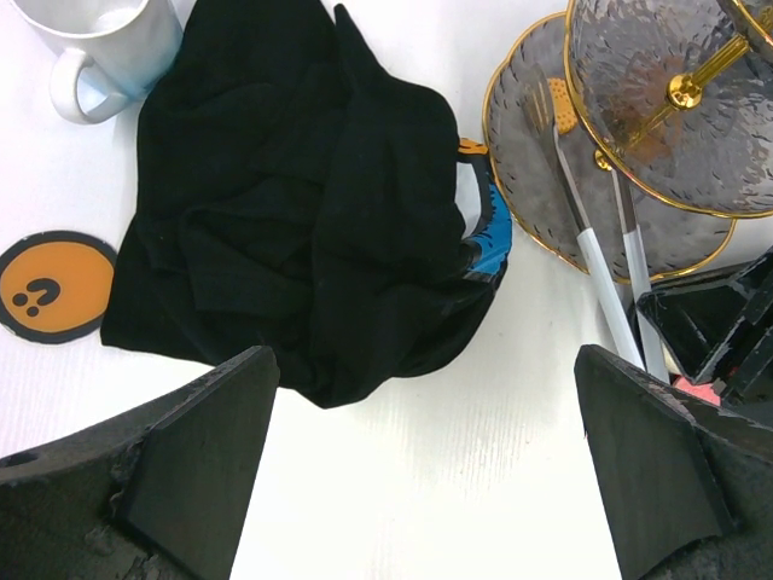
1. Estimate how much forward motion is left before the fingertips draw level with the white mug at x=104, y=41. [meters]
0.25 meters.
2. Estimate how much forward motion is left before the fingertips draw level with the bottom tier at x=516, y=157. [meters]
0.28 meters.
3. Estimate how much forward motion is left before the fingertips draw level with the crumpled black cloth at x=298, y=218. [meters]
0.18 meters.
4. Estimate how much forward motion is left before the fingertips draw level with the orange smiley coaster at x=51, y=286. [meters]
0.16 meters.
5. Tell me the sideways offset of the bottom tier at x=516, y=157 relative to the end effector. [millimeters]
Right by 74 millimeters.
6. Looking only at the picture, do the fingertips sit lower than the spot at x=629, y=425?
No.
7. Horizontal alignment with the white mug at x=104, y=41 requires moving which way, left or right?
Left.
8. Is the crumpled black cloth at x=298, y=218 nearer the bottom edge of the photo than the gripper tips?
No.
